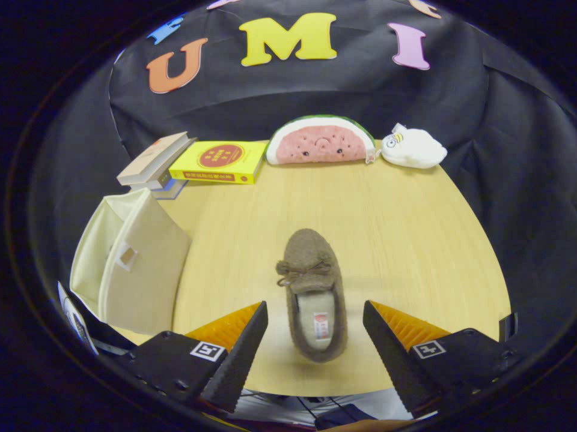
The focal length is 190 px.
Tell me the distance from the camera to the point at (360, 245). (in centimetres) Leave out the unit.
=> 33.4
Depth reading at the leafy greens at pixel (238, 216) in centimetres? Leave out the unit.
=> Not in this picture.
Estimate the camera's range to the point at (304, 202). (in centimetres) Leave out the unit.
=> 43.5
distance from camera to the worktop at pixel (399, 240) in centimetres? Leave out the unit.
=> 33.0
